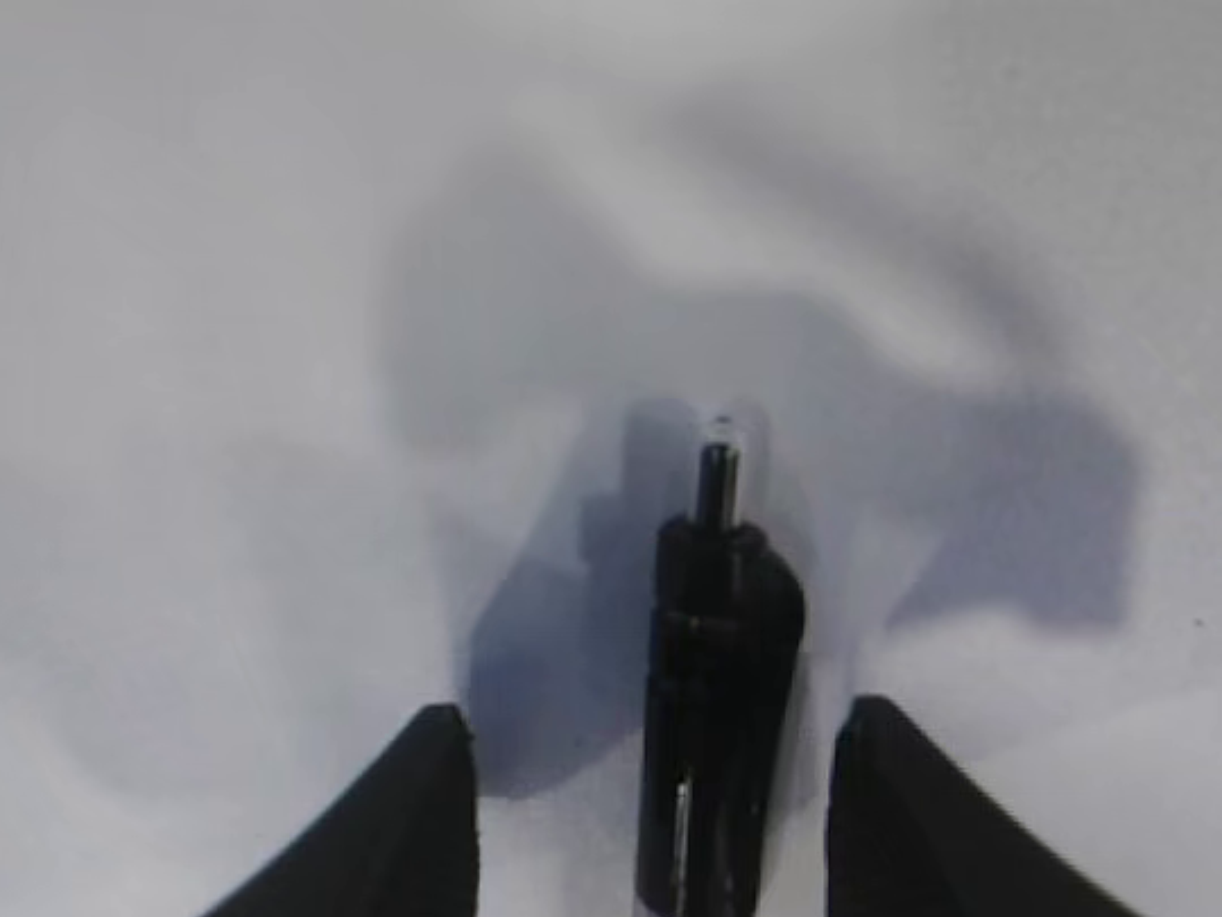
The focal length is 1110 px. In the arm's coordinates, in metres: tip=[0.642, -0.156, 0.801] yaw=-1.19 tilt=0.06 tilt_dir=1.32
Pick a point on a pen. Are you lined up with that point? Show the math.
Pen: at (729, 598)
Spot straight below the gripper: (645, 734)
Gap right in the image: about 0.008 m
Gap up in the image: about 0.017 m
Image right, in the arm's axes = (cos(yaw), sin(yaw)) = (cos(-1.19), sin(-1.19)) = (0.372, -0.928)
Image up, in the arm's axes = (-sin(yaw), cos(yaw)) = (0.928, 0.372)
Move = gap right * image right + gap up * image up = 0.008 * (0.372, -0.928) + 0.017 * (0.928, 0.372) = (0.019, -0.001) m
New position = tip + move = (0.642, -0.156) + (0.019, -0.001) = (0.661, -0.157) m
Length of the move = sqrt(0.019^2 + (-0.001)^2) = 0.019 m
Lined up (within 0.02 m)? 0.019 < 0.02, so yes
